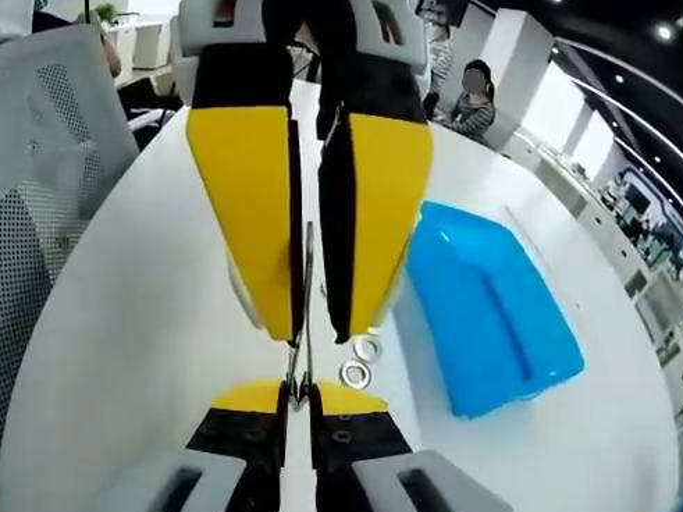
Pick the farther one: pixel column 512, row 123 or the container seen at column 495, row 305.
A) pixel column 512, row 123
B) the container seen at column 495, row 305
A) pixel column 512, row 123

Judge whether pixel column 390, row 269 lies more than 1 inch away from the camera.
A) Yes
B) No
A) Yes

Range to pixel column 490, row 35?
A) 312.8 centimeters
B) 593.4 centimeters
A) 312.8 centimeters

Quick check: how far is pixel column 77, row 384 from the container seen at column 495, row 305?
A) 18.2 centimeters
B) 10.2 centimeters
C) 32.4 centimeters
C) 32.4 centimeters

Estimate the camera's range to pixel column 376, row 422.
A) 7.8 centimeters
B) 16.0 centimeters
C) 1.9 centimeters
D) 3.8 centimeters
A) 7.8 centimeters

